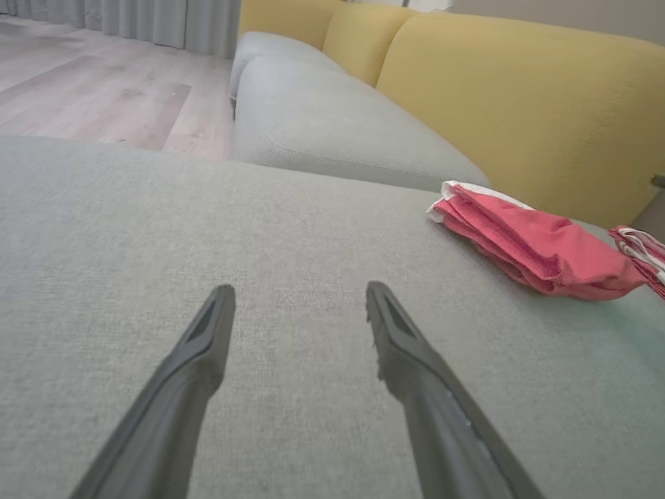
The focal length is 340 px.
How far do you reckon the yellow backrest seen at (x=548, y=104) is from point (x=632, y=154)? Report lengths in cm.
19.0 centimeters
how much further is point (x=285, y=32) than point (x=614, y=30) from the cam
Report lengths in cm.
157.8 centimeters
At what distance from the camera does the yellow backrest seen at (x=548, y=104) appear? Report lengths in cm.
77.7 centimeters
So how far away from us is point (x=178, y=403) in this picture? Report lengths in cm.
6.4 centimeters
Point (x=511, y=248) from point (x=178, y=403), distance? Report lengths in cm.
32.4 centimeters
